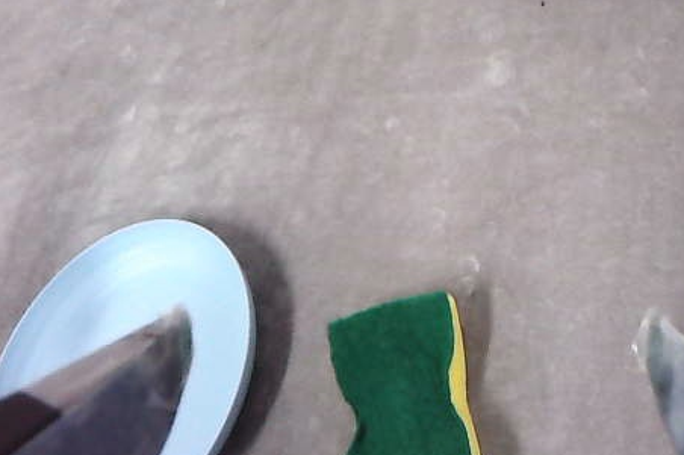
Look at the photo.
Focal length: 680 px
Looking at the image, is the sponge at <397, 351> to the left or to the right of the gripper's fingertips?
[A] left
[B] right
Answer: A
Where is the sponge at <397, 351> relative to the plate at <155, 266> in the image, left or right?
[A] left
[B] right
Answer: B
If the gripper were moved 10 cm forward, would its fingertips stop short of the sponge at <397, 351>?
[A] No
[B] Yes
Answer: B
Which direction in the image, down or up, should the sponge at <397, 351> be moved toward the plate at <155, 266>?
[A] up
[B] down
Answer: A
